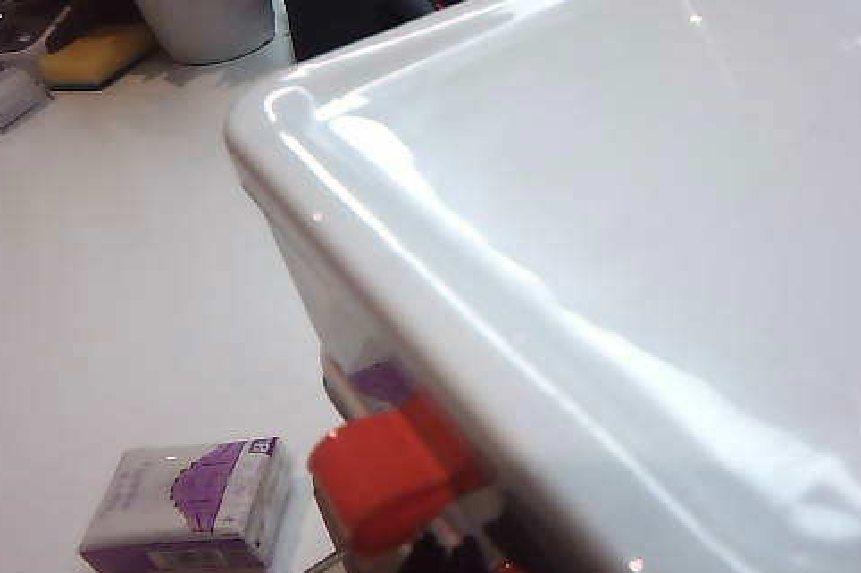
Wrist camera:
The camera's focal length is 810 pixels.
[request] For my lab report, what is the width of the box seen at (x=200, y=506)?
(a) 25 mm (b) 253 mm (c) 54 mm (d) 116 mm
[reply] c
[request] The box seen at (x=200, y=506) is how far from the camera?
(a) 344 mm (b) 497 mm
[reply] a
